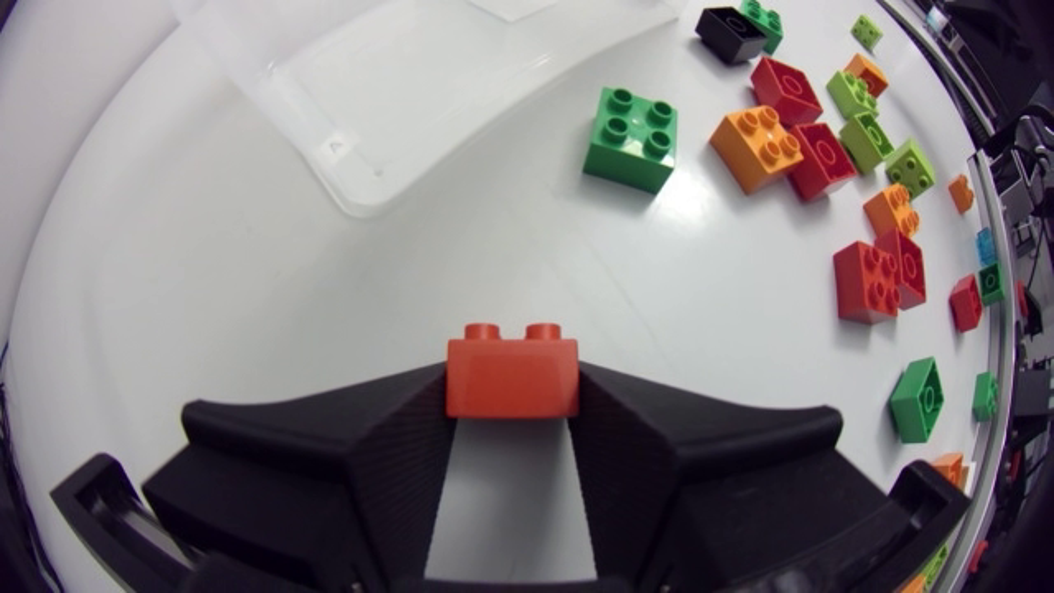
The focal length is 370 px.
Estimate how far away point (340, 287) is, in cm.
12.4
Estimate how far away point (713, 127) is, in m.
0.149
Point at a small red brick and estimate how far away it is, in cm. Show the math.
Position in the image: (513, 371)
Endpoints: (447, 370), (578, 370)
Size in pixels = 578 - 447 = 131 px
True size ≈ 3.1 cm
Depth = focal length · true size / size in pixels = 370 · 3.1 / 131 = 8.8 cm
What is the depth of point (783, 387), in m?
0.111
